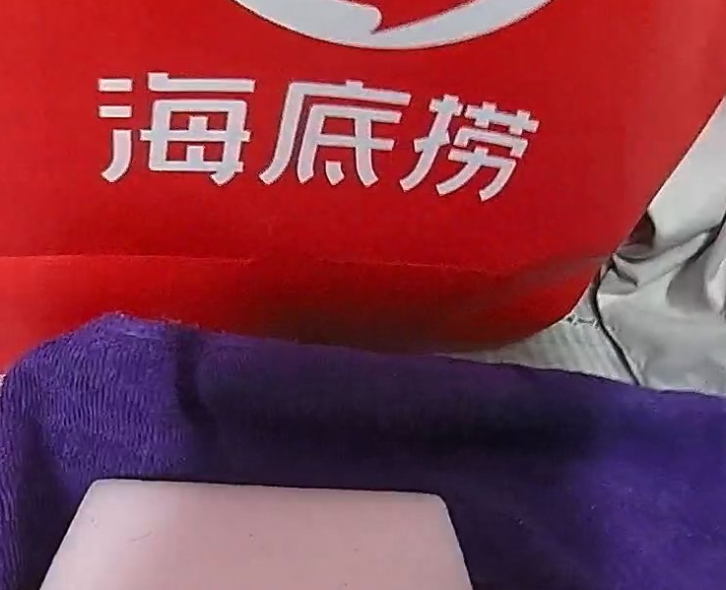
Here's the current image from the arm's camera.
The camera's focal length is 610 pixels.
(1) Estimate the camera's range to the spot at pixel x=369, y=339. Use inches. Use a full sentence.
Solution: In camera coordinates, the spot at pixel x=369, y=339 has a depth of 7.4 inches.
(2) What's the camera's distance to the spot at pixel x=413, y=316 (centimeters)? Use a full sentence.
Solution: In this image, the depth of the spot at pixel x=413, y=316 is roughly 18.4 centimeters.
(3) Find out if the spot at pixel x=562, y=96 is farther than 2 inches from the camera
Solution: yep
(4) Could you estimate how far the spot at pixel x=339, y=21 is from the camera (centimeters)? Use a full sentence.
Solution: Looking through the camera, the spot at pixel x=339, y=21 is about 10.6 centimeters away.
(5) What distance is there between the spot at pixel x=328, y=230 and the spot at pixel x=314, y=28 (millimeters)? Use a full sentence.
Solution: As the crow flies, the spot at pixel x=328, y=230 to the spot at pixel x=314, y=28 is 54 millimeters.
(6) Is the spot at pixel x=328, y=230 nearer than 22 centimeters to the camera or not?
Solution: yep
